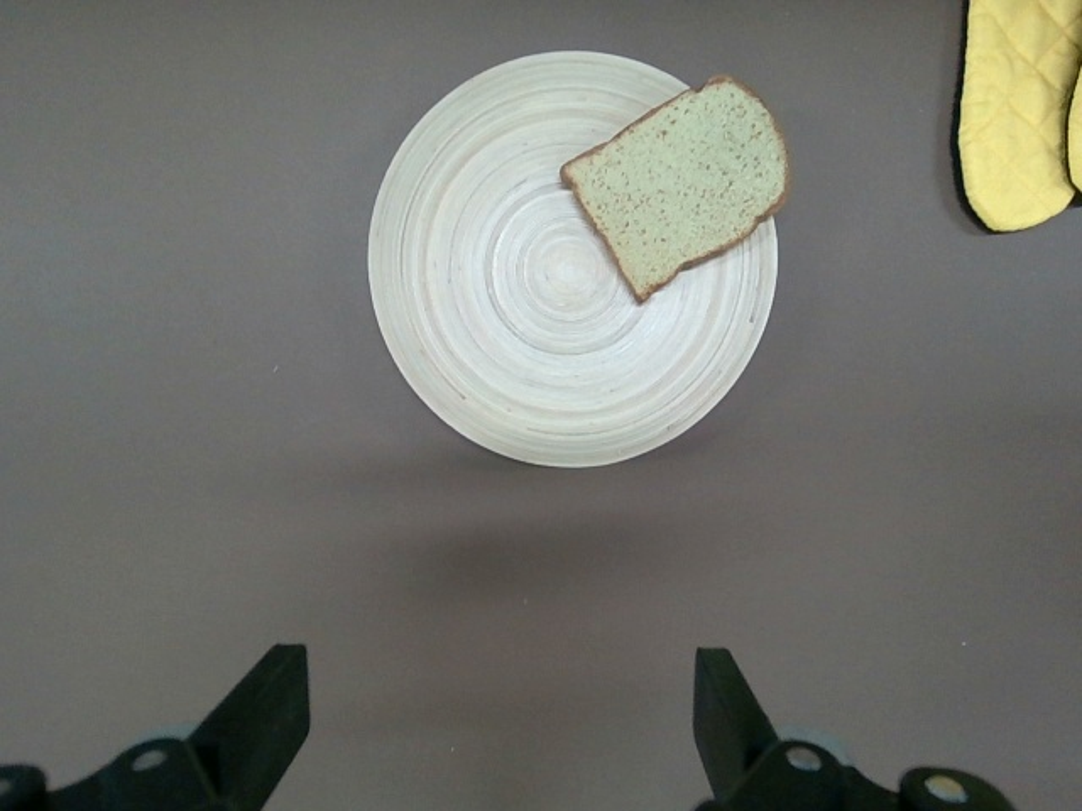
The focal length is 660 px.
Prompt: What's the minimum gripper opening that fits around the bread at x=685, y=181? Report lengths in mm. Leave out the unit.
Response: 138

Prompt: Tell me how far into the scene the round beige plate sits, measured from the camera. Report lengths in mm. Leave out the unit.
Response: 513

Prompt: Estimate depth: the bread at x=685, y=181. Report lengths in mm. Leave out the unit.
Response: 465

